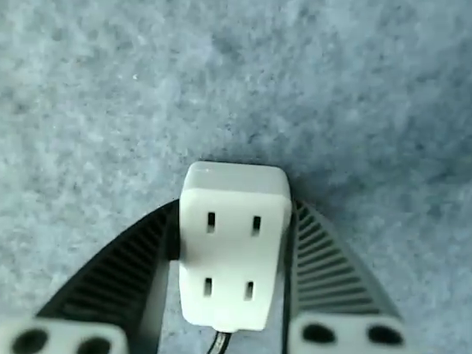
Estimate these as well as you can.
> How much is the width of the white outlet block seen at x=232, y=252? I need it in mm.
28 millimeters
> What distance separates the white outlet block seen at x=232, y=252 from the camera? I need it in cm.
11.1 centimeters
